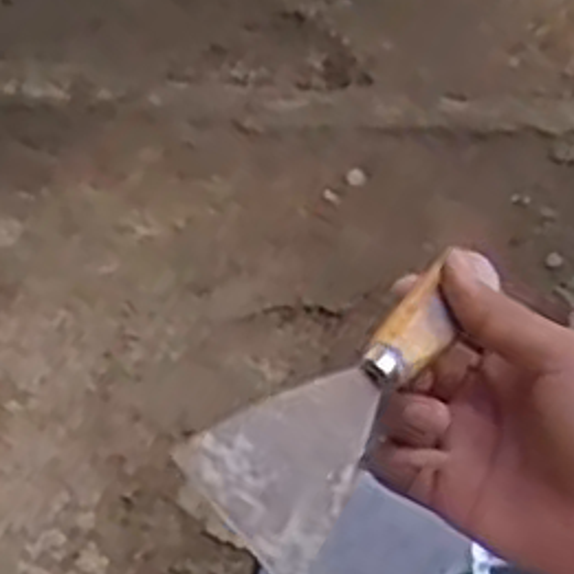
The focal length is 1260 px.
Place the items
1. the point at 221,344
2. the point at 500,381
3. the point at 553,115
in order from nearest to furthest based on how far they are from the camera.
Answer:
the point at 500,381 < the point at 221,344 < the point at 553,115

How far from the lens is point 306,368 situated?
1951 millimetres

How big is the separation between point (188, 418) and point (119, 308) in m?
0.25

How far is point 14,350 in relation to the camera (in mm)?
1966

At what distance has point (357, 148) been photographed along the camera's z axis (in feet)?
7.14

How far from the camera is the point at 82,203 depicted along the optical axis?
7.068 ft

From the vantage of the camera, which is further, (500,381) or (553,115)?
(553,115)

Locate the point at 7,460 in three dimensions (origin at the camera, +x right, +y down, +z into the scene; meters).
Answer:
(-0.402, 0.252, 1.857)

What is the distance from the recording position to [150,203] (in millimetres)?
2138

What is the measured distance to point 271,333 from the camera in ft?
6.46

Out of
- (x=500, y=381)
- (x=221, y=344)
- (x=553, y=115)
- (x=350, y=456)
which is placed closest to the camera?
(x=350, y=456)

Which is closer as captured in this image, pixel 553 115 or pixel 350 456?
pixel 350 456

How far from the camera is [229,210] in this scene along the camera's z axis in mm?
2116

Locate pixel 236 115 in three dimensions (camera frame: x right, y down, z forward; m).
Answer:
(-0.087, -0.301, 2.240)

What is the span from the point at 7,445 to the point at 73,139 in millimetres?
615

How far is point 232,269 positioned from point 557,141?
0.60m

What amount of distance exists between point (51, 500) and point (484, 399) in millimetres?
1421

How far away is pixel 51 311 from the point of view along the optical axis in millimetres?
2070

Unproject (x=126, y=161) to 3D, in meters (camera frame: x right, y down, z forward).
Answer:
(-0.274, -0.215, 2.210)

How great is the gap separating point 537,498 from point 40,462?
1.49 meters

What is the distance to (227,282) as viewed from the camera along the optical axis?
2059 mm

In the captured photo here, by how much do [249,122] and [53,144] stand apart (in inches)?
13.37

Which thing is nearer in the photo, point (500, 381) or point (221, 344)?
point (500, 381)
